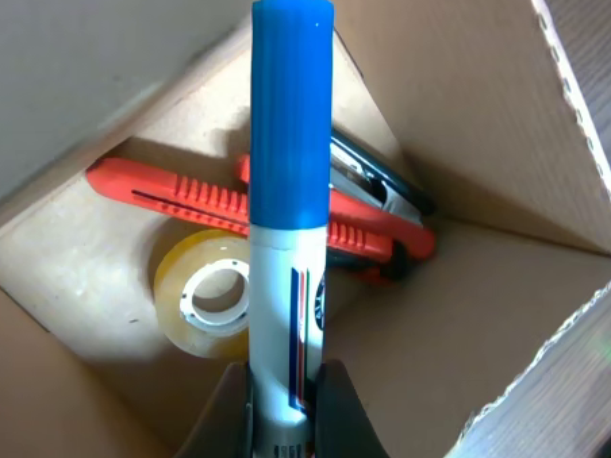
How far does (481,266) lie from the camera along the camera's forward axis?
0.651ft

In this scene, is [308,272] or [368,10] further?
[368,10]

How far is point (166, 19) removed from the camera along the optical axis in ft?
0.314

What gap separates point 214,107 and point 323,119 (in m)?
0.129

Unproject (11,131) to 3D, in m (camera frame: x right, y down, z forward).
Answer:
(-0.064, -0.021, 0.091)

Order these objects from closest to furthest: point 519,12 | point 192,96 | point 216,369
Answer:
point 519,12 → point 192,96 → point 216,369

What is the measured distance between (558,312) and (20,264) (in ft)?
0.673

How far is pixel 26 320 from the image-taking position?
17.1 centimetres

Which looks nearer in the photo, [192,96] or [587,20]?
[192,96]

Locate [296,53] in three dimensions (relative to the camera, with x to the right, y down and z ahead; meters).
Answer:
(-0.002, -0.028, 0.070)

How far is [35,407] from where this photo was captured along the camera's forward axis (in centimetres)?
13.9

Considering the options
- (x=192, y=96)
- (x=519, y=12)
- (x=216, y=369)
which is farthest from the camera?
(x=216, y=369)

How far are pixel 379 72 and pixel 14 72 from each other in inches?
5.74

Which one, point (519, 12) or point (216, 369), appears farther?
point (216, 369)

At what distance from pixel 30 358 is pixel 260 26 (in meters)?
0.152

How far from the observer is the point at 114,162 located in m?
0.165

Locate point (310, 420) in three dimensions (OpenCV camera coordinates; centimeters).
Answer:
(0.1, 3.0, 6.8)

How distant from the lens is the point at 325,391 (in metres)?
0.074

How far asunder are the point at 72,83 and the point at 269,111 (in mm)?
52

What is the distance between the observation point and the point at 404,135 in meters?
0.219

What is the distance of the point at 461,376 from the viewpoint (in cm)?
16.0

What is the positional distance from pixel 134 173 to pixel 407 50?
11.6 centimetres

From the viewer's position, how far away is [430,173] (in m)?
0.223
